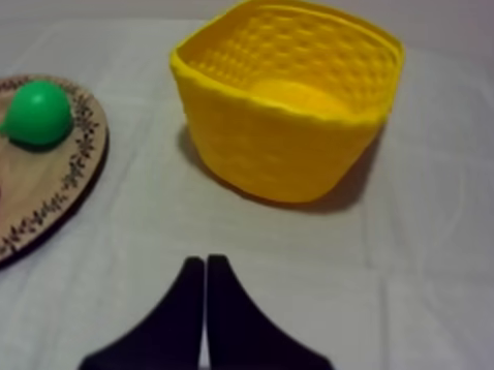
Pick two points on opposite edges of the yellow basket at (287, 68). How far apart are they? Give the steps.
Actual size ≈ 16.4 cm
Edges: (171, 57), (376, 132)
Size in pixels = √((376 - 171)² + (132 - 57)²) = 218 px
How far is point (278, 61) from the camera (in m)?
0.45
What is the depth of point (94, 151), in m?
0.36
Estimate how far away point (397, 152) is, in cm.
39.7
